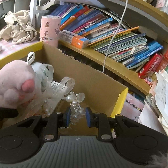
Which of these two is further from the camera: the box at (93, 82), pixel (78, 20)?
Pixel (78, 20).
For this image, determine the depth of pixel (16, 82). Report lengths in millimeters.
103 millimeters.
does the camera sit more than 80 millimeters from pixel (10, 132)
No.
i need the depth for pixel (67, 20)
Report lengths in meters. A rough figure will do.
0.41 meters.
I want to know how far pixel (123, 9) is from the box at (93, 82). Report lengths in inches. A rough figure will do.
15 inches.
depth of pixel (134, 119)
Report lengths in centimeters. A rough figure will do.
27 centimeters.
